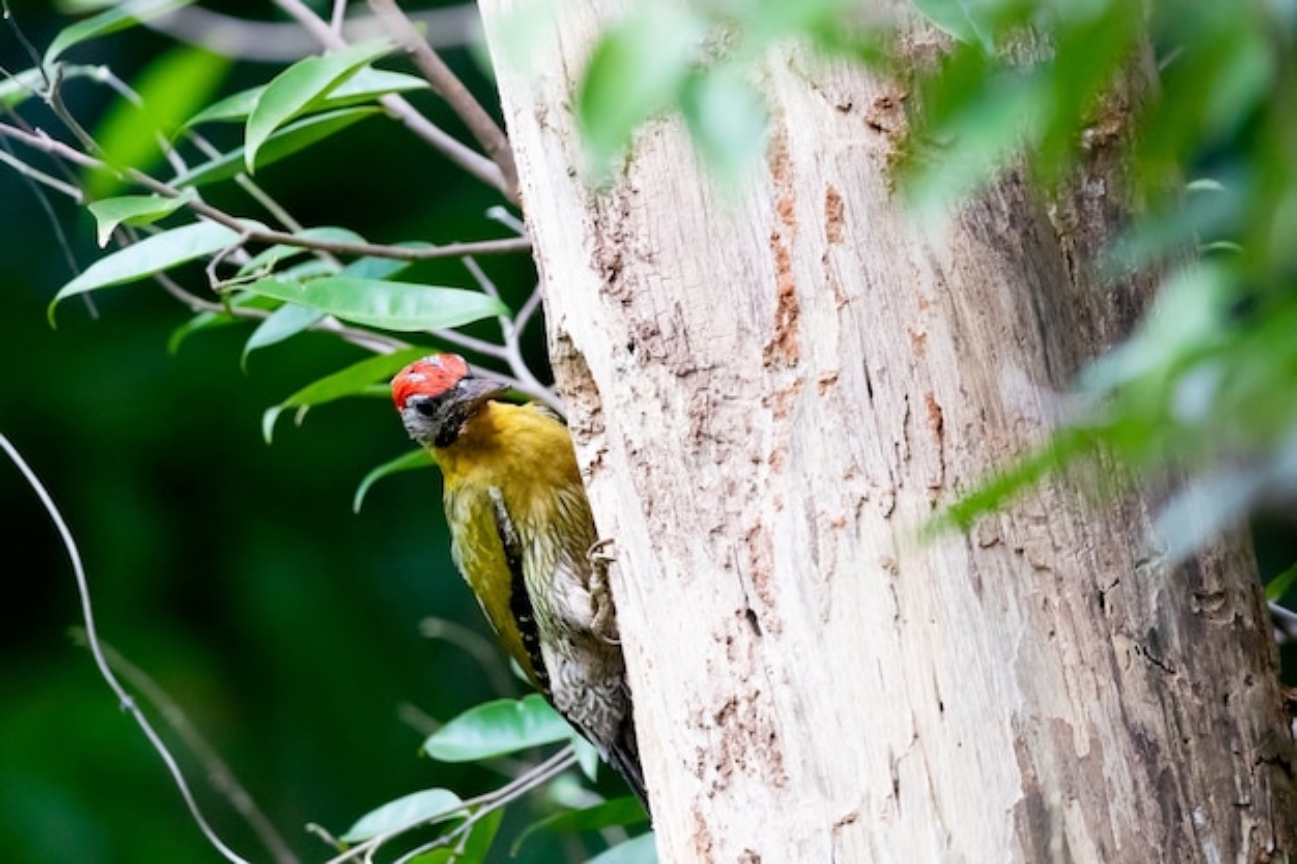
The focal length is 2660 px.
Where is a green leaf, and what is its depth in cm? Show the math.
Position in the image: (386, 301)
Opposite edges: (247, 286), (508, 311)
Size in the image = sqrt((508 - 247)^2 + (311 - 286)^2) = 262 px
Actual size ≈ 12.7 cm
Distance = focal length * actual size / size in the image = 2660 * 12.7 / 262 = 128.9 cm
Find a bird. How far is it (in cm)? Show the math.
Position in the image: (525, 545)
Opposite edges: (438, 355), (645, 807)
Size in the image = sqrt((645 - 438)^2 + (807 - 355)^2) = 497 px
Actual size ≈ 26.8 cm
Distance = focal length * actual size / size in the image = 2660 * 26.8 / 497 = 143.4 cm
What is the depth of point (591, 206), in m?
1.154
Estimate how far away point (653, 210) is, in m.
1.137
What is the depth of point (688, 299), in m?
1.126
